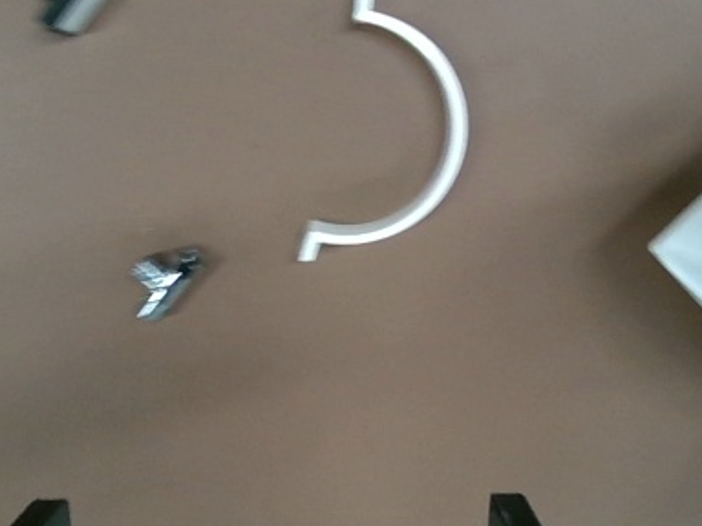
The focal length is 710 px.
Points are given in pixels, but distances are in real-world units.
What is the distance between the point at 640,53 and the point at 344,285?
0.872ft

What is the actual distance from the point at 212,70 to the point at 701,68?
0.342m

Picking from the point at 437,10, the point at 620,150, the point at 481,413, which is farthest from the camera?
the point at 481,413

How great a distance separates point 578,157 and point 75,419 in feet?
1.410

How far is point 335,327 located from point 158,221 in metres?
0.153

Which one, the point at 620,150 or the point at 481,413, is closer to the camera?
the point at 620,150

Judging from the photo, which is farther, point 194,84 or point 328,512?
point 328,512

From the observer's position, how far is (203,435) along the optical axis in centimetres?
55.9

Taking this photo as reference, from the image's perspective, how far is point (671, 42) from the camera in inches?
19.41

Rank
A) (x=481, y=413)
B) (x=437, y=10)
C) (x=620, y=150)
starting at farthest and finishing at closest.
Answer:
(x=481, y=413), (x=620, y=150), (x=437, y=10)

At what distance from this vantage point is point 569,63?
1.619ft

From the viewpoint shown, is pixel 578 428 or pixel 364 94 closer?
pixel 364 94

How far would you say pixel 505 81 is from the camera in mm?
495

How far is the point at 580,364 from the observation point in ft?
1.828

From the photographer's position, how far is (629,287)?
1.777 ft

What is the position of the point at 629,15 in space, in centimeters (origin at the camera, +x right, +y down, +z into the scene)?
(19.2, -17.1, 48.7)

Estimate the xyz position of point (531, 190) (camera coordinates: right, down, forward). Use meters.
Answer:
(0.130, -0.053, 0.518)

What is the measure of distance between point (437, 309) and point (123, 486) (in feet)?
0.951

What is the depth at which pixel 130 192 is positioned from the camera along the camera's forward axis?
504mm

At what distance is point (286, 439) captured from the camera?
0.563m

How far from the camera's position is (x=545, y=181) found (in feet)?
1.693

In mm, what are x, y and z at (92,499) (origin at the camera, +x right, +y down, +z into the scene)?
(-210, 192, 570)

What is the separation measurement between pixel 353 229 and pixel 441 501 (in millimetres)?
242
